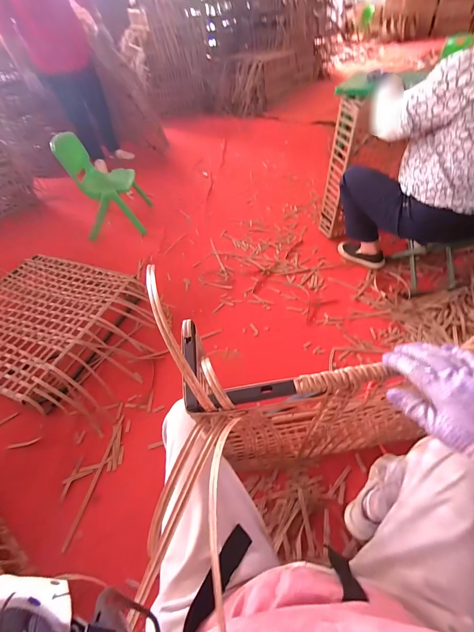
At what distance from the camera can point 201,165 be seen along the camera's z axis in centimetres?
237.3

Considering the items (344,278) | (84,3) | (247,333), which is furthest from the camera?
(84,3)

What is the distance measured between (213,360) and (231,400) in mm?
739

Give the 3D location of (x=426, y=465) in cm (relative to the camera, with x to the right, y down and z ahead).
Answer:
(33.3, 26.1, 46.6)

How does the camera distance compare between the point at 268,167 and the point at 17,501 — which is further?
the point at 268,167

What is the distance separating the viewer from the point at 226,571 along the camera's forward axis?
36.8cm

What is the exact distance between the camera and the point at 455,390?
25.9 cm

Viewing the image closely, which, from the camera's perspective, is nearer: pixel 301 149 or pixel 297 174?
pixel 297 174

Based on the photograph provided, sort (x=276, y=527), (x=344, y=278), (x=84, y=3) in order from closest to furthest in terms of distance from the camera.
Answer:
(x=276, y=527) < (x=344, y=278) < (x=84, y=3)

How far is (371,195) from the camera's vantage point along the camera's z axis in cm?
107.3

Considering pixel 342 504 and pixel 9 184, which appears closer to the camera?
pixel 342 504

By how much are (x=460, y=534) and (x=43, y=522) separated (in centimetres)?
96.8

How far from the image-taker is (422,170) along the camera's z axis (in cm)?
90.2

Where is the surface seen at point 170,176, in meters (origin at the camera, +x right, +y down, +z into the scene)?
(-0.593, -1.250, 2.321)

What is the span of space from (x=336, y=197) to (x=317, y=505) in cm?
132.2

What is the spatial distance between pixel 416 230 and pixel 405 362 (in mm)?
960

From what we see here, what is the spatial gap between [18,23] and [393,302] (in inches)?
109.28

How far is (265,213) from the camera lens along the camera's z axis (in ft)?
5.649

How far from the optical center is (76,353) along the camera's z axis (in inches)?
39.42

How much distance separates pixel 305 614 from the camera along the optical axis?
0.239 meters

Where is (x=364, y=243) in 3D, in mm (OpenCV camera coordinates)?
(640, -367, 1303)

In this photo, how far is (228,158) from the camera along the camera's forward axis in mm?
2351

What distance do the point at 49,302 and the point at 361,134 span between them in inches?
60.95
